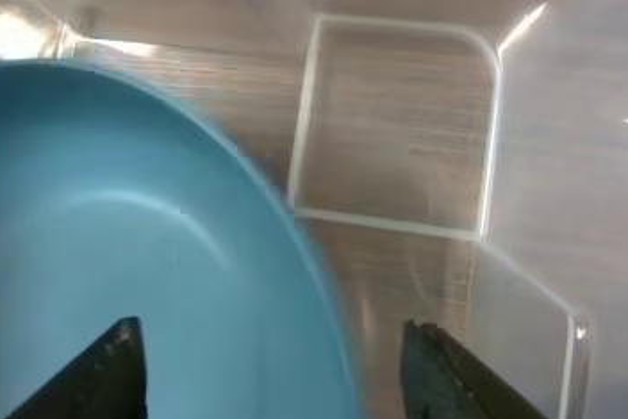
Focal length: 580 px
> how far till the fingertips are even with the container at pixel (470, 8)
~14.9 cm
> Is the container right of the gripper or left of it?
right
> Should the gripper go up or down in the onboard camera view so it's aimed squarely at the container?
up
